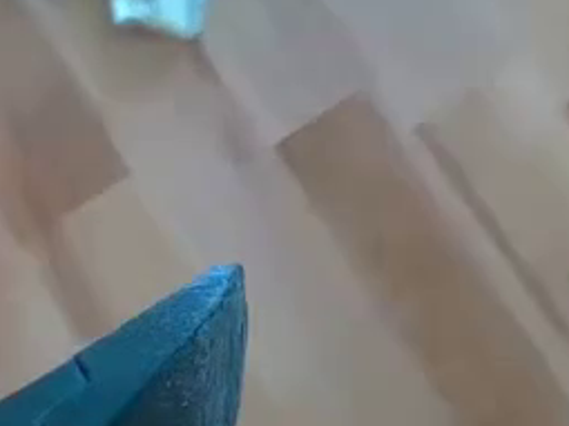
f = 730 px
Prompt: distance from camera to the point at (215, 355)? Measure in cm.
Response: It's roughly 9.2 centimetres from the lens.

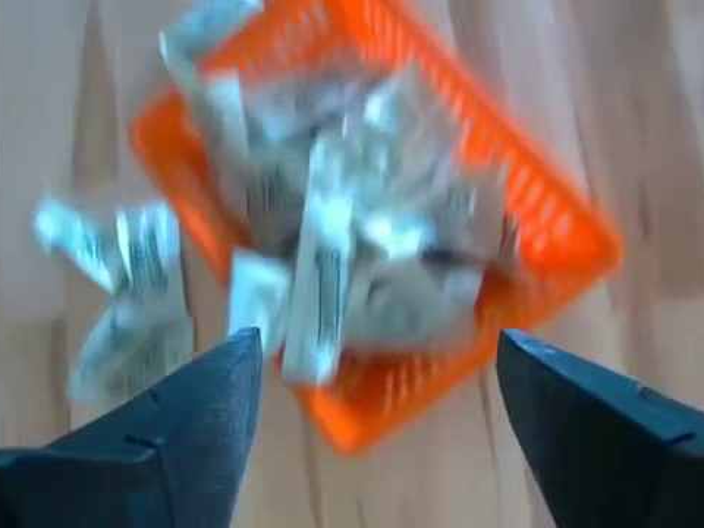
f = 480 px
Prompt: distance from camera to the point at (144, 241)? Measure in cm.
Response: It's roughly 23.8 centimetres from the lens.

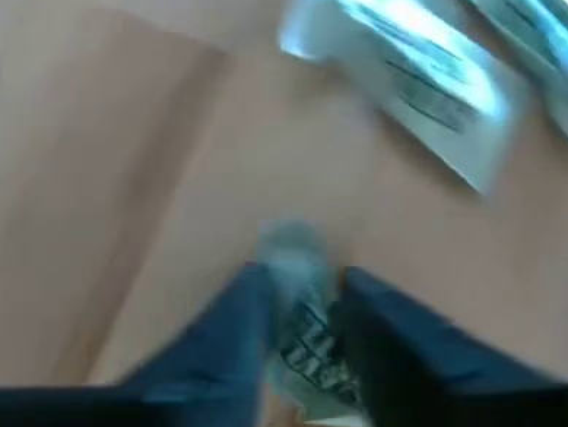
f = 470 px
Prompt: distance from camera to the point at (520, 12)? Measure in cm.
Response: It's roughly 9.4 centimetres from the lens.

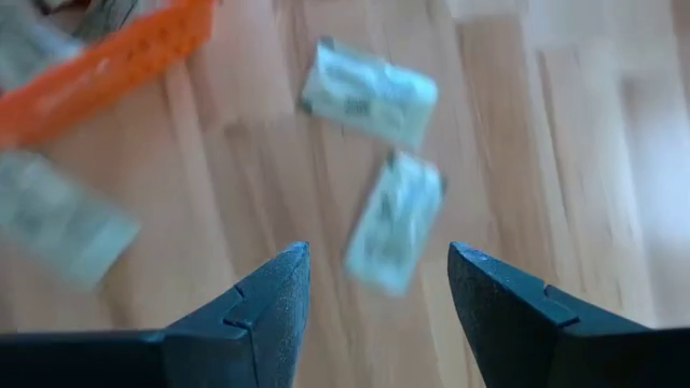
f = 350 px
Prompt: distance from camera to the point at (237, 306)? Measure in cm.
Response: It's roughly 6.6 centimetres from the lens.

